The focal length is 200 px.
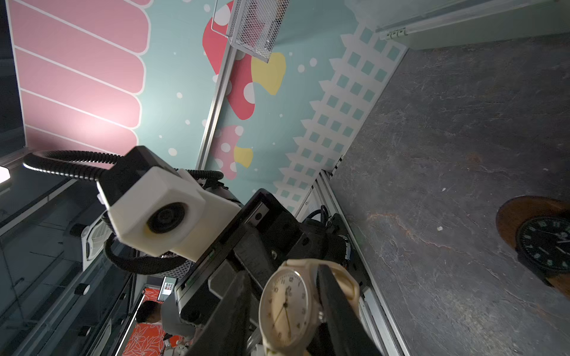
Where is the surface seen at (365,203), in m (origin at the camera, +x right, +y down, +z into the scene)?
(0.208, 0.070, 0.485)

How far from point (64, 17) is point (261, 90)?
19.71 inches

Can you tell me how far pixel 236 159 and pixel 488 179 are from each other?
615 mm

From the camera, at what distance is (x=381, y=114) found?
52.6 cm

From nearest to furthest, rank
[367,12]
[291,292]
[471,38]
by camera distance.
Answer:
[291,292], [471,38], [367,12]

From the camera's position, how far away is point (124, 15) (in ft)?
1.61

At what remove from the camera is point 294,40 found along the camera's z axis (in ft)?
1.78

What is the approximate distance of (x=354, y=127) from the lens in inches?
26.79

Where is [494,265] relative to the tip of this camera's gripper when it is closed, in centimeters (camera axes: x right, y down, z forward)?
(26.3, 5.6, 15.0)

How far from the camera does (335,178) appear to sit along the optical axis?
643mm

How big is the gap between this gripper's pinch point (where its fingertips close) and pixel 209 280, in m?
0.07

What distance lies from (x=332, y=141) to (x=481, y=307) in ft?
1.72

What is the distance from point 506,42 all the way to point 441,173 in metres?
0.20

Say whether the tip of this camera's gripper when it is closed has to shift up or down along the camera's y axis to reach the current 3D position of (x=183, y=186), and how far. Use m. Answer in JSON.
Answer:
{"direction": "up", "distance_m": 0.044}

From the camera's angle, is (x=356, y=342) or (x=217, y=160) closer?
(x=356, y=342)

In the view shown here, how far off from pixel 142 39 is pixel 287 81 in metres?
0.39

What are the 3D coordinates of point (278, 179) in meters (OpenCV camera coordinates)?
(-0.008, 0.022, 0.751)

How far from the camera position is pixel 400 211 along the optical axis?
389mm

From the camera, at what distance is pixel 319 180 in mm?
737

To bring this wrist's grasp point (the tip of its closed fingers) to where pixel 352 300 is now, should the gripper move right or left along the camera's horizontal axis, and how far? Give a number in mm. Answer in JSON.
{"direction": "right", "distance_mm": 31}

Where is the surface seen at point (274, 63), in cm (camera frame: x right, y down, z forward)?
(-1.6, -28.8, 56.6)

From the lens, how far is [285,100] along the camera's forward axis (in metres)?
0.62

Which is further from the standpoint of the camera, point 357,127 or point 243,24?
point 357,127

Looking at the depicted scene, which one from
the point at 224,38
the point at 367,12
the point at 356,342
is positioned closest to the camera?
the point at 356,342

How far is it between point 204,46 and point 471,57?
0.58 metres

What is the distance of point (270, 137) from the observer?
0.67 metres
